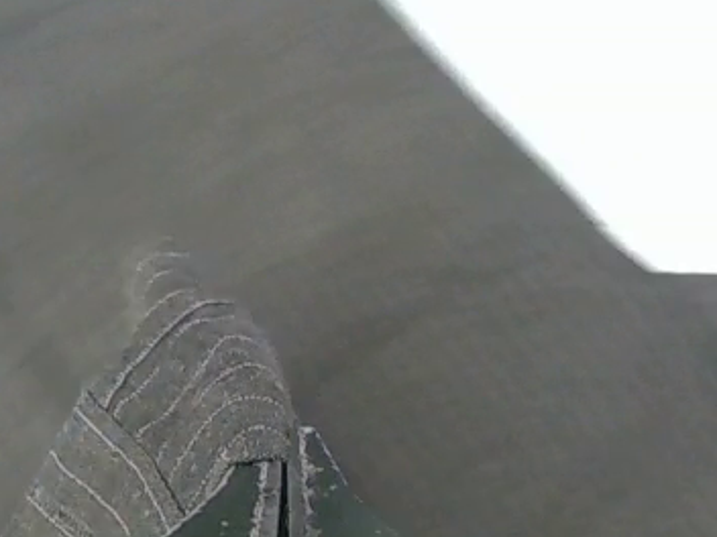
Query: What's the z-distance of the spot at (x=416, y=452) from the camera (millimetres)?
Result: About 388 millimetres from the camera.
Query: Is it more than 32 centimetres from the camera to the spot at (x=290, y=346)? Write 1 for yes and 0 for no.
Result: 1
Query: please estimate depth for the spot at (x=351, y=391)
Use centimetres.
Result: Its depth is about 39.9 centimetres.
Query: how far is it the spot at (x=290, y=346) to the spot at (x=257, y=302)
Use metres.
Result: That's roughly 0.030 metres.
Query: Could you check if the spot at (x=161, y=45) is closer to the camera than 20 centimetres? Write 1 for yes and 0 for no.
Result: 0
